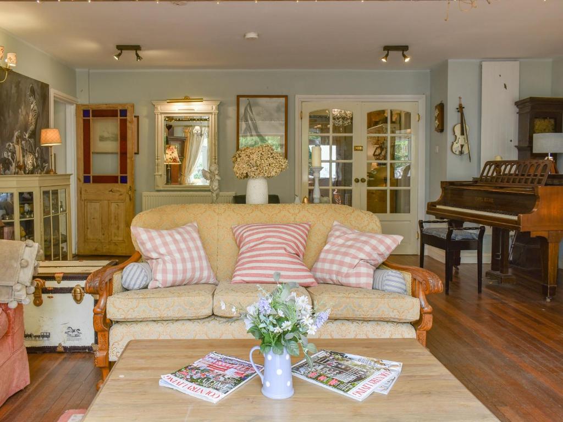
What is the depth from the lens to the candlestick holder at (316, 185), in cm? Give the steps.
Edge pixels: (317, 166), (315, 203)
True size across the line of sight ≈ 28.6 cm
Apparent size = sqrt((317 - 315)^2 + (203 - 166)^2) = 37 px
Focal length ≈ 520 px
Depth = focal length * true size / apparent size = 520 * 28.6 / 37 = 401.9 cm
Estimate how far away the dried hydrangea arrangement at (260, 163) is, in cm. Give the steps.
Edge pixels: (233, 164), (287, 159)
True size across the line of sight ≈ 36.5 cm
Apparent size = sqrt((287 - 233)^2 + (164 - 159)^2) = 54 px
Depth = focal length * true size / apparent size = 520 * 36.5 / 54 = 351.5 cm
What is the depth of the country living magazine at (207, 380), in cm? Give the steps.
Edge pixels: (159, 384), (256, 373)
True size across the line of sight ≈ 32.7 cm
Apparent size = sqrt((256 - 159)^2 + (384 - 373)^2) = 98 px
Depth = focal length * true size / apparent size = 520 * 32.7 / 98 = 173.5 cm
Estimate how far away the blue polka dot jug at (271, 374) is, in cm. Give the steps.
Edge pixels: (271, 349), (271, 399)
True size across the line of sight ≈ 15.5 cm
Apparent size = 399 - 349 = 50 px
Depth = focal length * true size / apparent size = 520 * 15.5 / 50 = 161.2 cm
